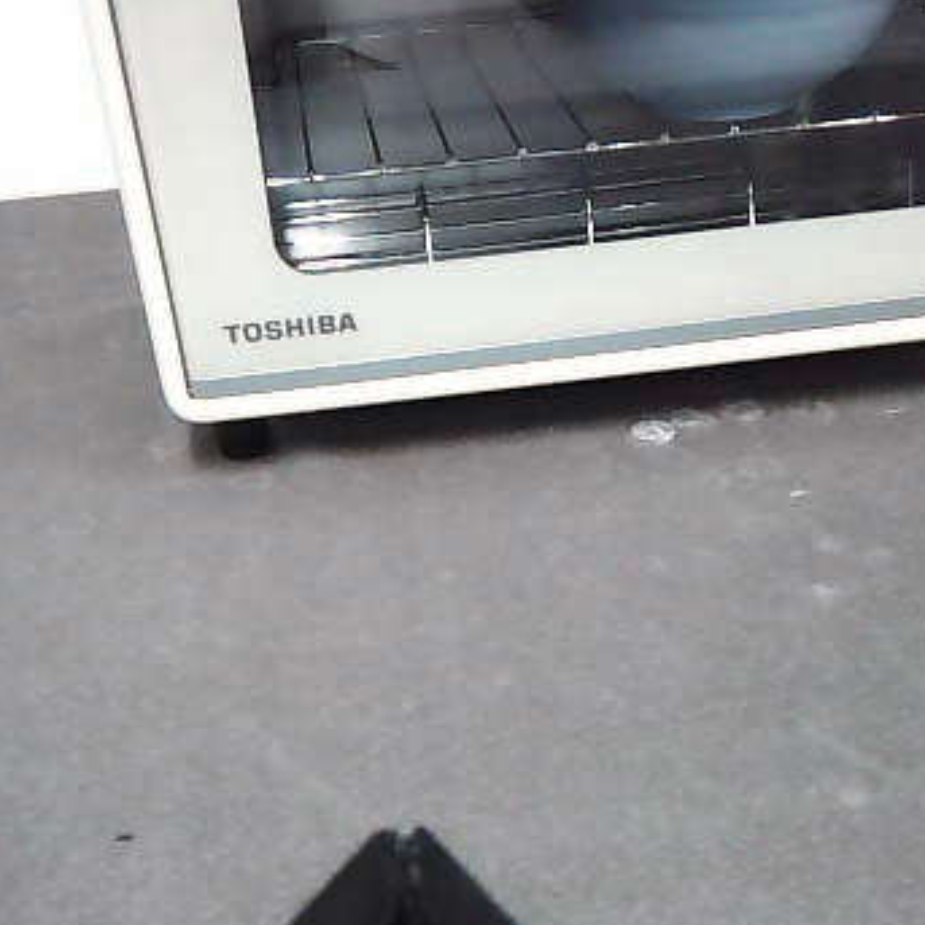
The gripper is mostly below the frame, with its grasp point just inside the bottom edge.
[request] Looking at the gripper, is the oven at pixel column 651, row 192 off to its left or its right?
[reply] Right
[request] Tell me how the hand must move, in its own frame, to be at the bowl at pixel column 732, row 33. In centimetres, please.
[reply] Right by 9.5 cm, up by 10.6 cm, forward by 29.1 cm
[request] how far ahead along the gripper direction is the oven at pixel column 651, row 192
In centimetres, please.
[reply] Approx. 29.6 cm
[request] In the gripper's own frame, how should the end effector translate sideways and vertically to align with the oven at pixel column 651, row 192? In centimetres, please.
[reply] Right by 7.6 cm, up by 6.3 cm
